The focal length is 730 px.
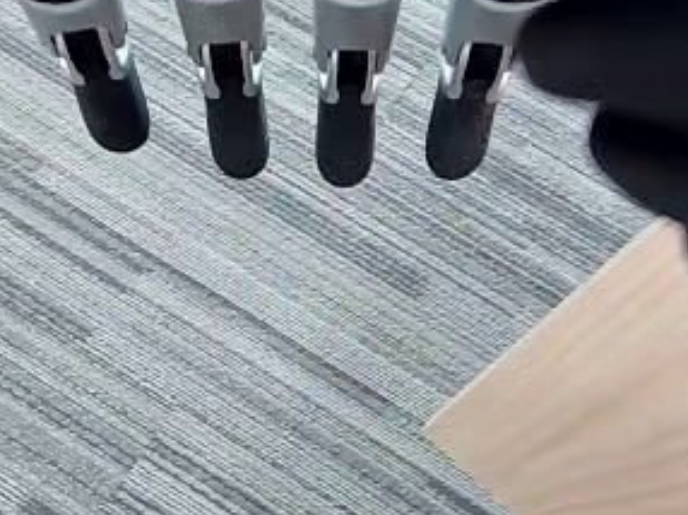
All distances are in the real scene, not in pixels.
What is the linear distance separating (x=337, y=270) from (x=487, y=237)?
0.524ft

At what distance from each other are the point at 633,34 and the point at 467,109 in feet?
0.317

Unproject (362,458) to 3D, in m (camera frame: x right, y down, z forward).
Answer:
(0.015, 0.162, 0.585)

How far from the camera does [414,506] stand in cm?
57.5

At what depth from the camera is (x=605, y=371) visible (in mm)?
364

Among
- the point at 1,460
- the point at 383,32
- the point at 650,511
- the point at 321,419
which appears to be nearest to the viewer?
the point at 383,32

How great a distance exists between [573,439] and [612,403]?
50 millimetres

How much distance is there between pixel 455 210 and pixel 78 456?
41.5 cm

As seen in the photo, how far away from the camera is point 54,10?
0.116 meters

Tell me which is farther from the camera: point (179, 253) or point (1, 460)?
point (179, 253)

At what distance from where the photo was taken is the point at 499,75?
0.135 m

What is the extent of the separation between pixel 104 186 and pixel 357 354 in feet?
0.891

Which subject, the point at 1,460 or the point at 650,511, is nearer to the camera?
the point at 650,511

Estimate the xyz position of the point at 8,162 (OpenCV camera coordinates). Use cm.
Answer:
(-29.6, -8.4, 64.4)

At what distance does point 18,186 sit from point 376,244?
0.324m

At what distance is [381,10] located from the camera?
0.134 meters

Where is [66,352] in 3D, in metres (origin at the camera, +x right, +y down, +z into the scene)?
(-0.220, 0.075, 0.572)

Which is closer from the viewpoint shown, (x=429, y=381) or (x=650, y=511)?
(x=650, y=511)

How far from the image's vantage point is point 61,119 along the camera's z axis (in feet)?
2.224

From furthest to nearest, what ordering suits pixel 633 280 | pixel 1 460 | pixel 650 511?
pixel 1 460 → pixel 650 511 → pixel 633 280

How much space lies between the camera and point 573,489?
0.450 meters

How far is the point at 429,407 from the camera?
62.1cm

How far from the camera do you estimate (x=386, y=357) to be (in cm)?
63.4
